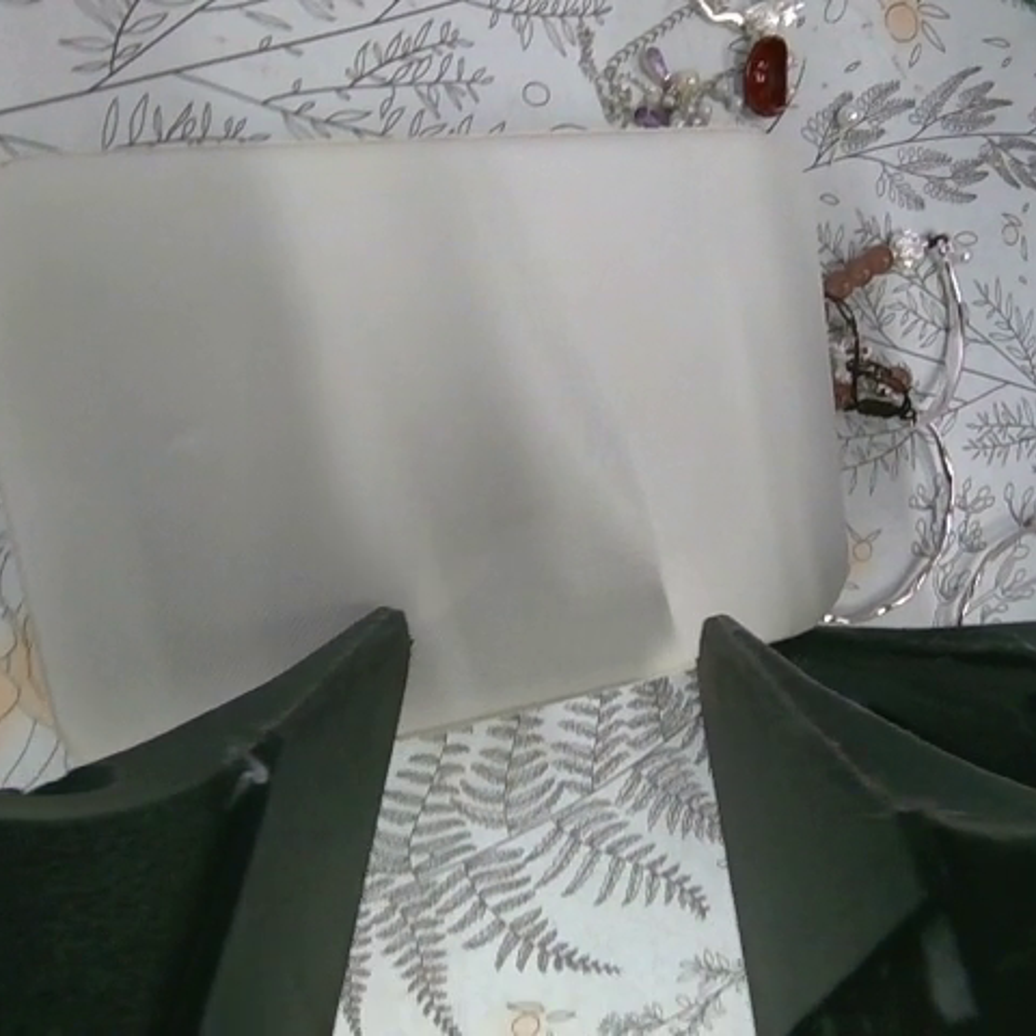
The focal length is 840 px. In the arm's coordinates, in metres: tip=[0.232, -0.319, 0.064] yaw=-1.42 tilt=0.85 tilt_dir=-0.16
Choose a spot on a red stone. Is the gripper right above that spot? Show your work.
Red stone: at (765, 70)
Spot straight below the gripper: (527, 625)
Gap right in the image: about 0.075 m
Gap up in the image: about 0.130 m
Image right, in the arm's axes = (cos(yaw), sin(yaw)) = (cos(-1.42), sin(-1.42)) = (0.150, -0.989)
Image up, in the arm's axes = (-sin(yaw), cos(yaw)) = (0.989, 0.150)
Move = gap right * image right + gap up * image up = 0.075 * (0.150, -0.989) + 0.130 * (0.989, 0.150) = (0.140, -0.055) m
Goal = tip + move = (0.232, -0.319) + (0.140, -0.055) = (0.372, -0.374) m
Length of the move = sqrt(0.140^2 + (-0.055)^2) = 0.150 m
Lined up (within 0.02 m)? 0.150 >= 0.02, so no
